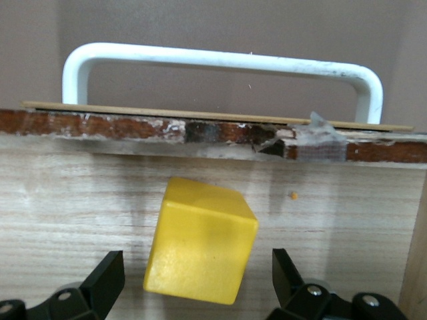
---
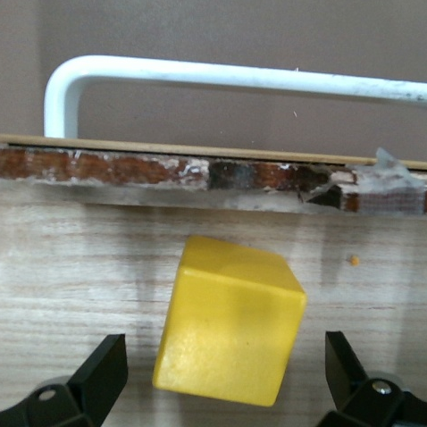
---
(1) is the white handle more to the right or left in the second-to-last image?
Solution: left
